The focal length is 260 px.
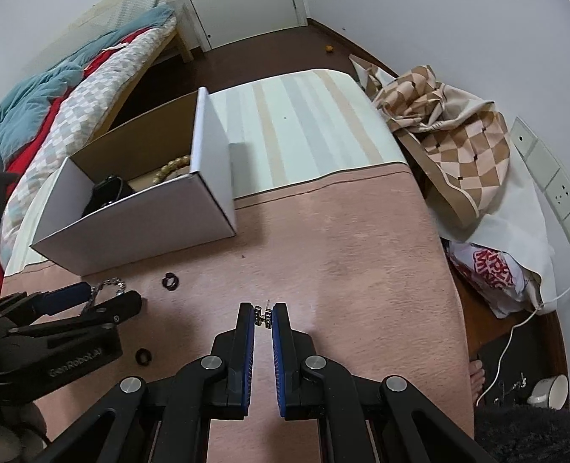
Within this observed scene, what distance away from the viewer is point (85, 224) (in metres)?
0.14

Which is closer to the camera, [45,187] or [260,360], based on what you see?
[260,360]

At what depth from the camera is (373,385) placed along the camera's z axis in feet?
0.22

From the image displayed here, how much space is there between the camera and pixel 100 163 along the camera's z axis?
0.743ft

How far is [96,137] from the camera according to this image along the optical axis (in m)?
0.54

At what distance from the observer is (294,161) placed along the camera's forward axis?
223mm

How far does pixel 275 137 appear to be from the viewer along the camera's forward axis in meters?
0.24

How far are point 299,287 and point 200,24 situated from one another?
7.550 feet

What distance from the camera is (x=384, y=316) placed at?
0.14 m

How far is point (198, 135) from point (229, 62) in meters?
1.75

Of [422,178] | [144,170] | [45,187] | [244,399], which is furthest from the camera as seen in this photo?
[422,178]

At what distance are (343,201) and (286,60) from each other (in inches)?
59.99

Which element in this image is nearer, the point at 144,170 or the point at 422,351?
the point at 422,351

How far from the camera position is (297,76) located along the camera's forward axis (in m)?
0.30

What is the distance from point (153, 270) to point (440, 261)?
8.43 inches

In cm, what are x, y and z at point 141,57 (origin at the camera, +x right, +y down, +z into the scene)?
(-60.2, -77.9, 83.1)

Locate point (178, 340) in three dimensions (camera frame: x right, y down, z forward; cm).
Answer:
(-7.2, 7.4, 15.7)

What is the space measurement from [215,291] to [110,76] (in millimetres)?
919

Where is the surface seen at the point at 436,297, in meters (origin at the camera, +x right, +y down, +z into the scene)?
(0.098, 0.040, 0.144)

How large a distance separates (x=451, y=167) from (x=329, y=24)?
62.56 inches

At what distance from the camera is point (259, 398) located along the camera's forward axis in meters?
0.13

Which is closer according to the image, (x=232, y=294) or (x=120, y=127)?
(x=232, y=294)

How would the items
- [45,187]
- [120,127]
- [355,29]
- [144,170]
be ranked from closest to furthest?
[120,127] → [144,170] → [45,187] → [355,29]
